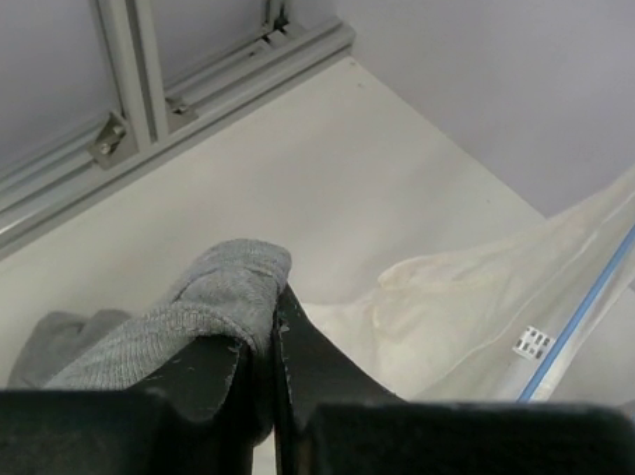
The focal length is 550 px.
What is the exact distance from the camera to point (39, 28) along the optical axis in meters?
0.52

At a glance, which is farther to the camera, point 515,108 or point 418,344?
point 515,108

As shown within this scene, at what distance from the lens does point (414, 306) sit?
1.712 ft

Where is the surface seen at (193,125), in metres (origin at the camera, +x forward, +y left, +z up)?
(0.594, 0.137, 0.125)

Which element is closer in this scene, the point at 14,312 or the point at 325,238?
the point at 14,312

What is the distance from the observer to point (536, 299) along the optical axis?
0.33 meters

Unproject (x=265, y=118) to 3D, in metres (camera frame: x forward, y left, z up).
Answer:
(0.658, 0.064, 0.145)

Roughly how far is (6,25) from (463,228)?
518 mm

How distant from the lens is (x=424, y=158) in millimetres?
665

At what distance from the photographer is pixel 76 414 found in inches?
1.30

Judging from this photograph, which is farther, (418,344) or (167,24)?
(167,24)

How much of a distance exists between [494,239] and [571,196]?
91mm

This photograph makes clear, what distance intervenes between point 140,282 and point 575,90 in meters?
0.46

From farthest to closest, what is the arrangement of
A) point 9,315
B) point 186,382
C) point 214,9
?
point 214,9, point 9,315, point 186,382

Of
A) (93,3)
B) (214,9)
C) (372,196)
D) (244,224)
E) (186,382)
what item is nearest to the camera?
(186,382)

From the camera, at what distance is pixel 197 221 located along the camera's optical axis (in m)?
0.58

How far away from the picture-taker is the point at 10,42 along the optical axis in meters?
0.51

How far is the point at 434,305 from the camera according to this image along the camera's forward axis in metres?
0.51

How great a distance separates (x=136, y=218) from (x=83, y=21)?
0.713 feet

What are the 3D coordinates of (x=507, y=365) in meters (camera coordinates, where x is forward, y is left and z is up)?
(0.303, -0.101, -0.068)

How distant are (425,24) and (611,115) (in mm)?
215

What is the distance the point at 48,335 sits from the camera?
490mm

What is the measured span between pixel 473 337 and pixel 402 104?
340 mm
